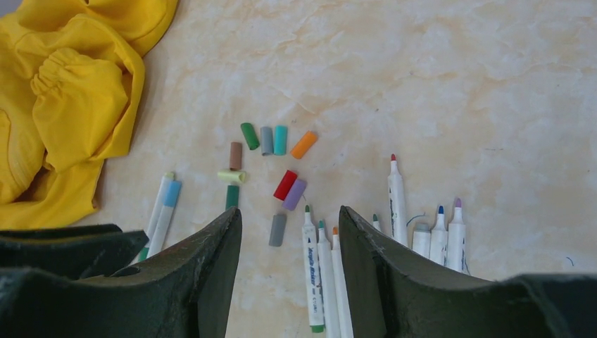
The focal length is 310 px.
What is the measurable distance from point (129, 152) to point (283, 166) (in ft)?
0.785

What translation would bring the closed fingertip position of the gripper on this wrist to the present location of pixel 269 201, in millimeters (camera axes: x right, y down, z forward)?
(-27, 12, 169)

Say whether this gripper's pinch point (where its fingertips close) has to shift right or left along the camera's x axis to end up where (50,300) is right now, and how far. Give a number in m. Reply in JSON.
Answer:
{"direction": "left", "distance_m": 0.026}

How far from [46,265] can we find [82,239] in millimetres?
25

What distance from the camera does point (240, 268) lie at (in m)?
0.315

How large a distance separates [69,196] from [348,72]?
41.6 cm

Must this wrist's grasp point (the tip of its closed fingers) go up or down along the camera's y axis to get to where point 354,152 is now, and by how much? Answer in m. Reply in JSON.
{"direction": "up", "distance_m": 0.038}

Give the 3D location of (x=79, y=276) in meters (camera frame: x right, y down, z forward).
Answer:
(-0.151, 0.073, 0.207)

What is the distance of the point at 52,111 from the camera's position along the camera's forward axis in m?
0.396

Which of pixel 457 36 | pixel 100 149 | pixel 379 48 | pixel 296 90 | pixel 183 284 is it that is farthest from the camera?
pixel 100 149

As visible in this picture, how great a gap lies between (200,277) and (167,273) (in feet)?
0.049

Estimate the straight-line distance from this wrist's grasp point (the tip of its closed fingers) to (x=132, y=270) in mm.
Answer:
84

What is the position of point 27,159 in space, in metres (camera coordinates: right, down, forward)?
(-0.366, -0.016, 0.405)

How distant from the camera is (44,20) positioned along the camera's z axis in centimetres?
41.0

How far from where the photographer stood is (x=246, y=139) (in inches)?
13.32

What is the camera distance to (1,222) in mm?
409

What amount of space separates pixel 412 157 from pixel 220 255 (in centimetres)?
21.5

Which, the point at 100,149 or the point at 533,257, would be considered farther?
the point at 100,149

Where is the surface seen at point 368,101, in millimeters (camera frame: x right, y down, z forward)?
(69, -68, 299)

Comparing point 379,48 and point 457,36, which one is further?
point 379,48

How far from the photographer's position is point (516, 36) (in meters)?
0.259

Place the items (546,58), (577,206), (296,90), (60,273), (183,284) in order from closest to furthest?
(183,284) < (60,273) < (577,206) < (546,58) < (296,90)

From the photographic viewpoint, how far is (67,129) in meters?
0.398

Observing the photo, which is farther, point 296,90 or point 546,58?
point 296,90

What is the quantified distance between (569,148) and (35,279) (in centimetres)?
30.7

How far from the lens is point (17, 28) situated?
391 millimetres

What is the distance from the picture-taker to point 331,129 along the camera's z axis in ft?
1.009
